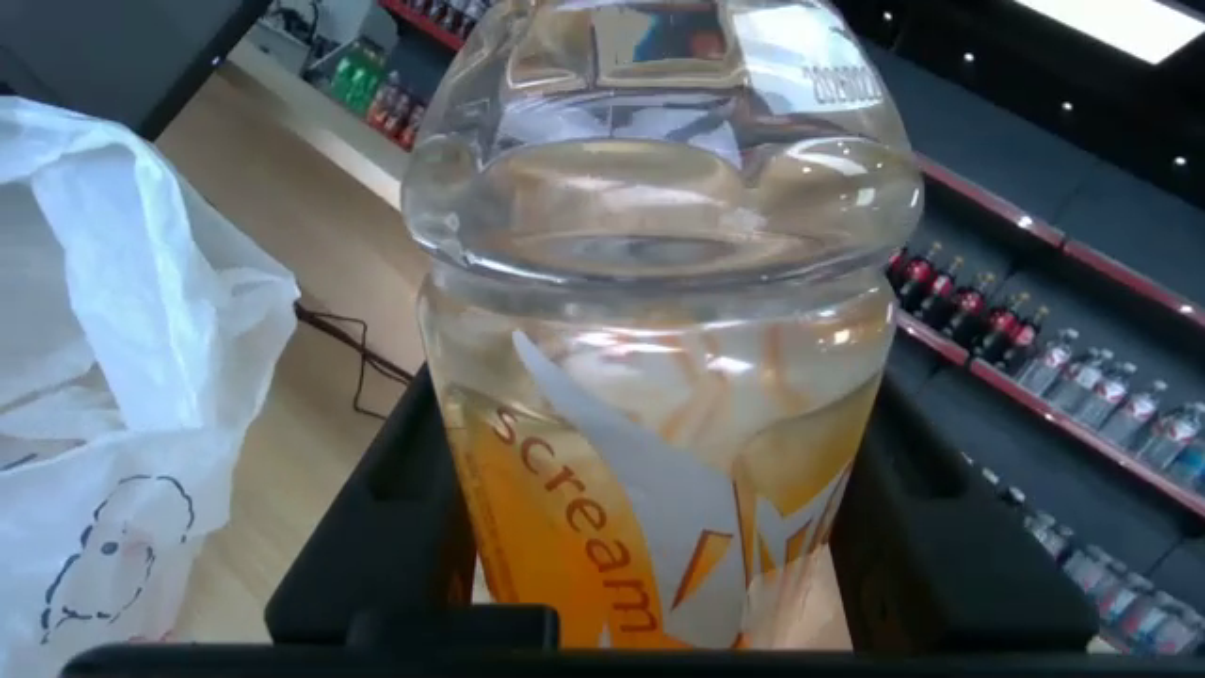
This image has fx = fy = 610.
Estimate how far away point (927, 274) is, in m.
1.584
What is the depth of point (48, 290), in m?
0.346
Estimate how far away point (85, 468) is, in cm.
22.3
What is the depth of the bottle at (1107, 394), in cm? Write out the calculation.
Actual size ≈ 18.6 cm
Edges: (1083, 423), (1132, 366)
Size in pixels = √((1132 - 1083)² + (423 - 366)²) = 75 px
Depth = focal length × actual size / size in pixels = 610 × 18.6 / 75 = 151.3 cm
